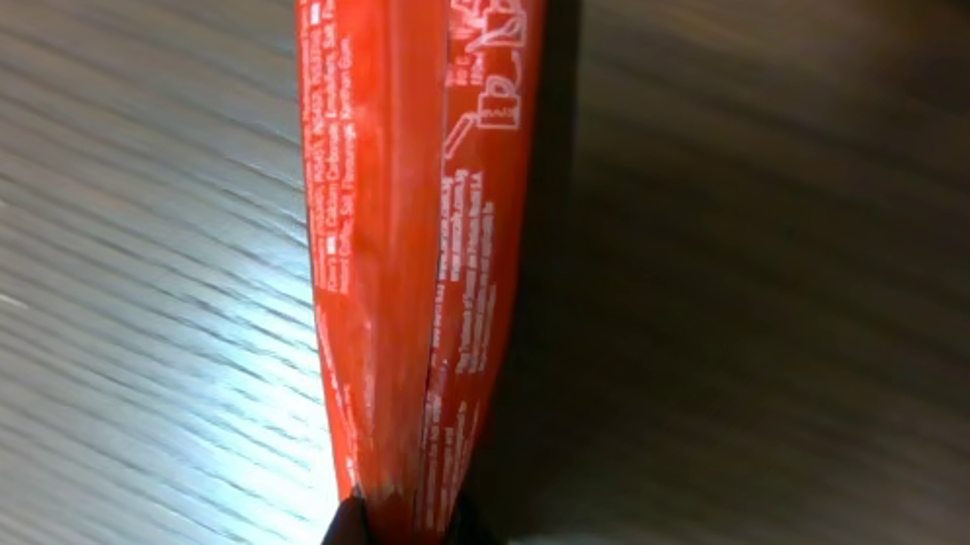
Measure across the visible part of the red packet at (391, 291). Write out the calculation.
Physical size ≈ 2.5 cm
Edges: (315, 291), (514, 291)
Apparent size = 514 − 315 = 199 px
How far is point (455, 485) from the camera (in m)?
0.081
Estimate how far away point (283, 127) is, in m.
0.086
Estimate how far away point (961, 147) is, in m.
0.070
